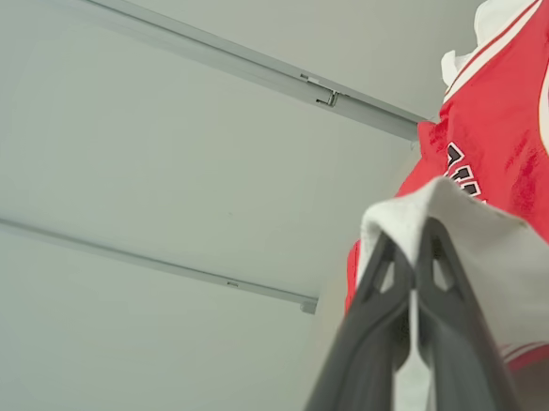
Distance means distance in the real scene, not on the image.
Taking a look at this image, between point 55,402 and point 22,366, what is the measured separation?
0.395ft

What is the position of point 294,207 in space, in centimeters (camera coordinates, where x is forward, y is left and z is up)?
(115.9, -5.4, -0.8)

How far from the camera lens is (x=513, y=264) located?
11.1 centimetres

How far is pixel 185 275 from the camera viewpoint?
5.077 feet

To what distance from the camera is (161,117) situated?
0.986 m

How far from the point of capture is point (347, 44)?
0.744 meters

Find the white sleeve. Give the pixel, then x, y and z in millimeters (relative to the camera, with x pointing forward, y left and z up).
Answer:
[529, 271], at (111, -67, -18)

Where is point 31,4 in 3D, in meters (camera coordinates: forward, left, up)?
(0.831, 0.372, 0.317)

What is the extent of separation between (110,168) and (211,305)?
0.562 metres

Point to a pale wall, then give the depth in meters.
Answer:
(79, 95), 0.984 meters

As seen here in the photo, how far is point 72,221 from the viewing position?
142.7 centimetres

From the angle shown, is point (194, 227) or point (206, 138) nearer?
point (206, 138)

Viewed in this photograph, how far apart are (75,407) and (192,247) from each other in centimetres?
47.8

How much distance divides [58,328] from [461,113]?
1.387 m

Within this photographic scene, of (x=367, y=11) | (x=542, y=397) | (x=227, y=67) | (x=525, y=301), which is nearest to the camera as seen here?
(x=525, y=301)

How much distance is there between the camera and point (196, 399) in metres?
1.451

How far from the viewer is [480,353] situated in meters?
0.063

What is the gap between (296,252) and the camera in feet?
4.399

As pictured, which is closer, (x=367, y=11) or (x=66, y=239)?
(x=367, y=11)
